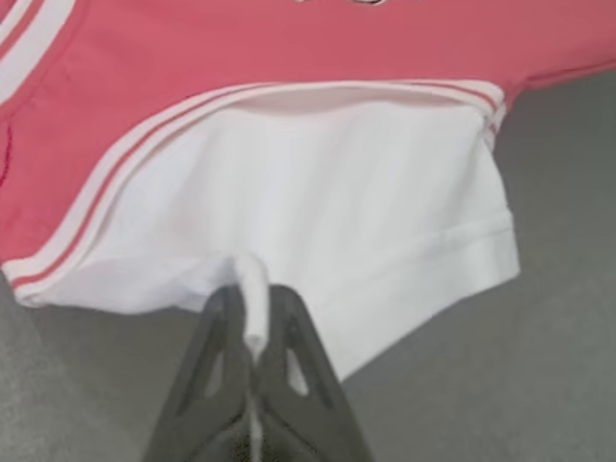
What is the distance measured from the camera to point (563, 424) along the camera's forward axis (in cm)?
27.0

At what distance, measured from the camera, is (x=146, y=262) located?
0.152 m

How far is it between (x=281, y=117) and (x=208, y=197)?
1.12 inches

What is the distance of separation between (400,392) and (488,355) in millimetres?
44

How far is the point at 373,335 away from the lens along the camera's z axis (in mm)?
145

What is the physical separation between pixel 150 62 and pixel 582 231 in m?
0.208

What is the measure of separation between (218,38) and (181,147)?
0.097 m

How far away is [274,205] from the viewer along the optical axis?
0.156m

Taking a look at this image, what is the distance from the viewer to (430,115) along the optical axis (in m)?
0.179

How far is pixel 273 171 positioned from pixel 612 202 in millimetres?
239

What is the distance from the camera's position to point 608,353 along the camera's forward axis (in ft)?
0.973

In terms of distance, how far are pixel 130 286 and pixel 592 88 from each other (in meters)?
0.321

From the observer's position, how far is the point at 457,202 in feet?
0.544

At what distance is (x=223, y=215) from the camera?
0.518 ft

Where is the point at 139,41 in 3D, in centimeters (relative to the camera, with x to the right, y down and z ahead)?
(-6.1, -6.8, 24.6)

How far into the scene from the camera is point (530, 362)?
0.905 feet

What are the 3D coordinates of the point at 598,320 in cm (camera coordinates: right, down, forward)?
(12.3, 3.8, 30.3)

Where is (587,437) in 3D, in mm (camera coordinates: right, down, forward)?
(108, 80, 273)
